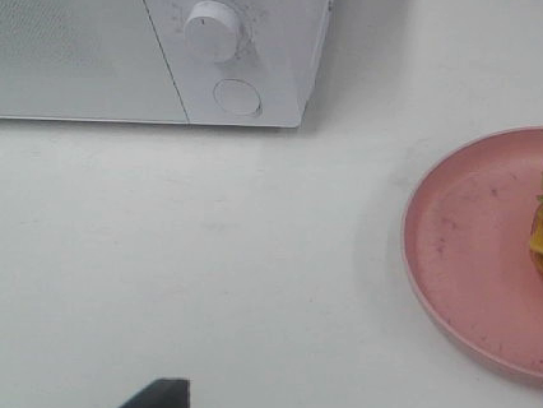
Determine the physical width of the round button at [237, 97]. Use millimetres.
35 mm
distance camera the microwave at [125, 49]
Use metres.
0.471 m
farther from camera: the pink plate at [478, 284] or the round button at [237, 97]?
The round button
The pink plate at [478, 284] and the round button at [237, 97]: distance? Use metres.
0.236 m
